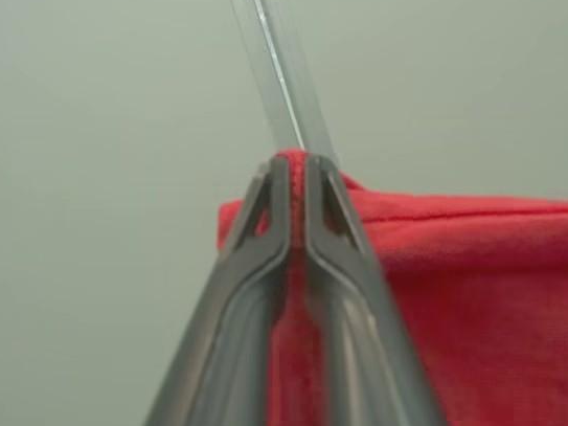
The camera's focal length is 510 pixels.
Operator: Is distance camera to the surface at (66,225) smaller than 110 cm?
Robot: Yes.
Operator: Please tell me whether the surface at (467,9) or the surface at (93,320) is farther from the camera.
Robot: The surface at (467,9).
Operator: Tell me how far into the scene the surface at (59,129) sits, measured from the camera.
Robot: 58 cm.
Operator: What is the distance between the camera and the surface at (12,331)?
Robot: 58 cm.
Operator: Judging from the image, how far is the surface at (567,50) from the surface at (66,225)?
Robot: 73 cm.
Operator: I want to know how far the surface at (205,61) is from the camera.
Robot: 62 cm.
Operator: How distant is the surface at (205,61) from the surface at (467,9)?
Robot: 38 cm.
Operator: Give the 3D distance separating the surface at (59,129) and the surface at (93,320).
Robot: 22 cm.
